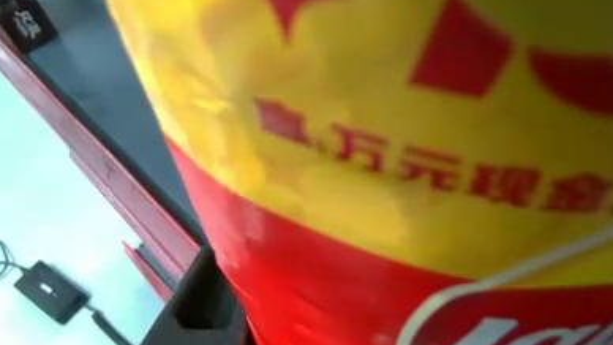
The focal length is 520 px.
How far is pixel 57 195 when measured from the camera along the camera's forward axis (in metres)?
1.69

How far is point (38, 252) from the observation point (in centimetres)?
157.8

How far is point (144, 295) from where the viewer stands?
1.43 metres

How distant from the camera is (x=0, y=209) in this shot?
170.2cm

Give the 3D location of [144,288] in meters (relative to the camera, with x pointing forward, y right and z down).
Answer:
(1.435, -0.429, 0.313)

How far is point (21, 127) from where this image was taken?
1906 mm

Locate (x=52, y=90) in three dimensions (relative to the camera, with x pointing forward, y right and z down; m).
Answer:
(0.504, -0.230, -0.074)

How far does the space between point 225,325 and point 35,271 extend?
1.65 metres

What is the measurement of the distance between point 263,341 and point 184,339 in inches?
0.56

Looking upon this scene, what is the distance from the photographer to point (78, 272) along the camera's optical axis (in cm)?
150.9

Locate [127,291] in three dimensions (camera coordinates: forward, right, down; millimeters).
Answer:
(1440, -476, 322)

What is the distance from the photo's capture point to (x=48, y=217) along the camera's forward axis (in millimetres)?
1645

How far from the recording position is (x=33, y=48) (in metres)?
0.54

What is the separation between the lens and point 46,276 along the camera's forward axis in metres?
1.52
